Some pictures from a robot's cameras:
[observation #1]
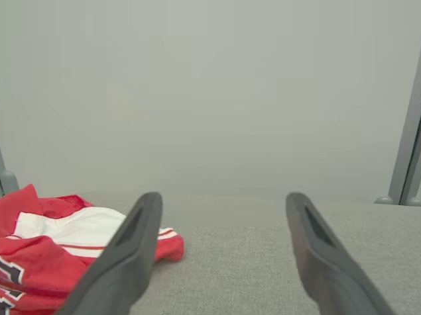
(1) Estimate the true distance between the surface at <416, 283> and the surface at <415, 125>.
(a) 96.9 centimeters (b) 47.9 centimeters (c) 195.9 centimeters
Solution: b
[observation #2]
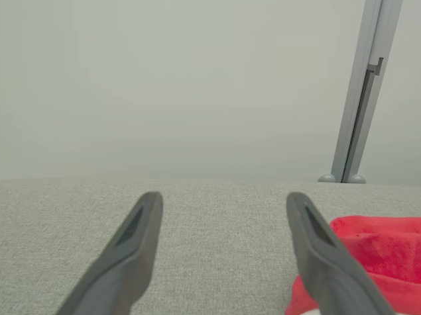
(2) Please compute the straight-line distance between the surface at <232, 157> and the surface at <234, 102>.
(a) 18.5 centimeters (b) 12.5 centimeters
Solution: b
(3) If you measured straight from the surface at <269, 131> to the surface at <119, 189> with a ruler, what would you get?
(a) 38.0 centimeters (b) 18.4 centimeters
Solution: a
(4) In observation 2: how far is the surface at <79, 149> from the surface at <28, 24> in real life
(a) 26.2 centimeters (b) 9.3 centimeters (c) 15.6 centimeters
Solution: a
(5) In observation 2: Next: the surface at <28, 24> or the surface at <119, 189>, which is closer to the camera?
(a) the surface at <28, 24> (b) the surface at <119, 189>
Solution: b
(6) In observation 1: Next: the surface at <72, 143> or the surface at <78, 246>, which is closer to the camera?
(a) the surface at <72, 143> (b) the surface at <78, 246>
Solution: b
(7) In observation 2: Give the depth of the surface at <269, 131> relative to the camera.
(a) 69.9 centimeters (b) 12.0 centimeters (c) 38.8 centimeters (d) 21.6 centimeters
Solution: a
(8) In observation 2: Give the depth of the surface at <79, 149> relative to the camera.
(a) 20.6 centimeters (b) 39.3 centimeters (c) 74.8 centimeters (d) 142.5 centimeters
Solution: c
